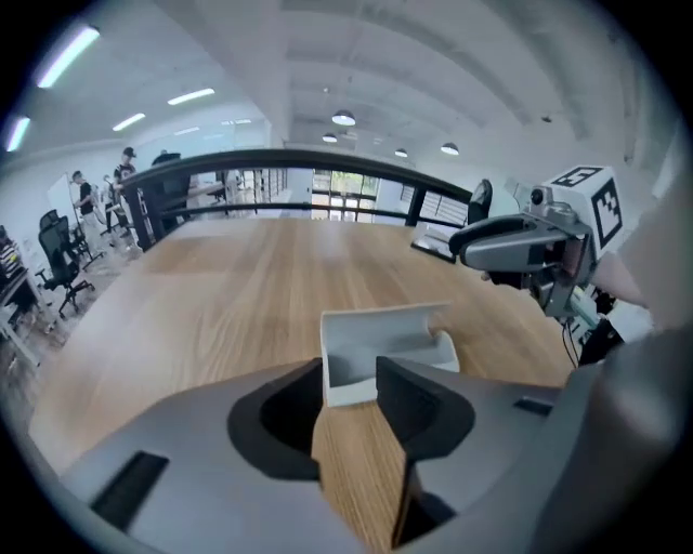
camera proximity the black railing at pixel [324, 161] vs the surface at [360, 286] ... The surface at [360, 286]
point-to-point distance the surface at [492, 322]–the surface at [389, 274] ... 24 centimetres
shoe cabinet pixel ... Not found
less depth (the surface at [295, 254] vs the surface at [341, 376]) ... The surface at [341, 376]
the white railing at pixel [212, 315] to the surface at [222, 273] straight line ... Not in frame
